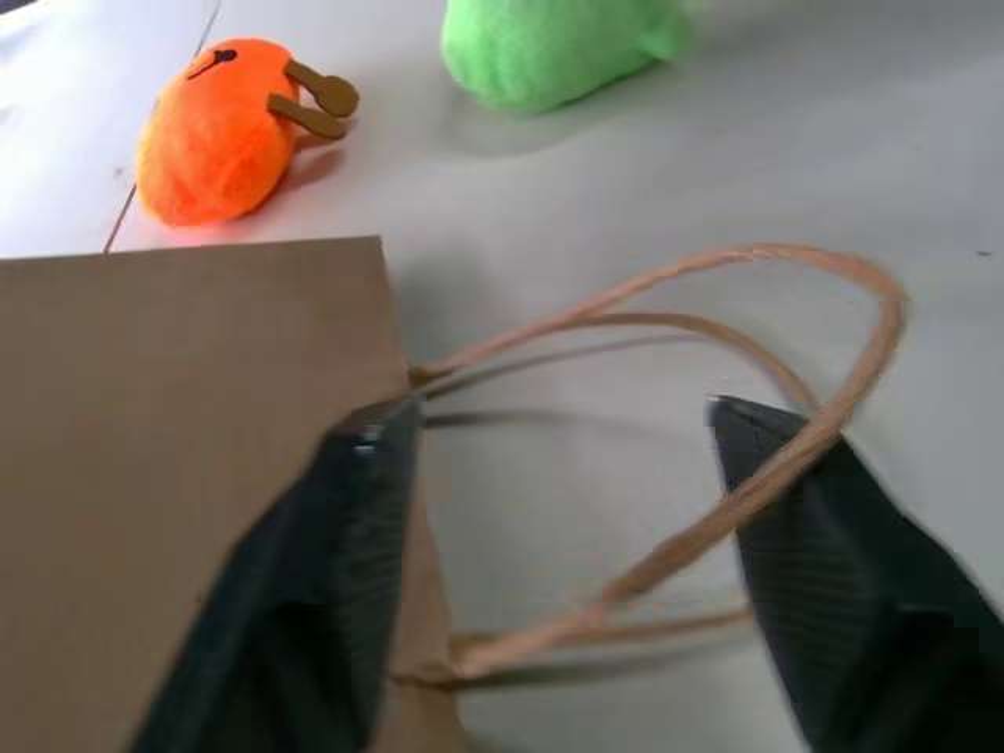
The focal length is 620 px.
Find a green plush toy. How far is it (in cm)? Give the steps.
Location: (518, 54)
Edge pixels: (444, 55), (673, 55)
Apparent size = 673 - 444 = 229 px
Physical size ≈ 8.2 cm
Depth = focal length · physical size / apparent size = 620 · 8.2 / 229 = 22.2 cm
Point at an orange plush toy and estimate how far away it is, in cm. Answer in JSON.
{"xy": [214, 157], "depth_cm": 23.0}
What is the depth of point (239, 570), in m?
0.07
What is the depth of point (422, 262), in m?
0.20
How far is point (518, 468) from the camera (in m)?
0.15
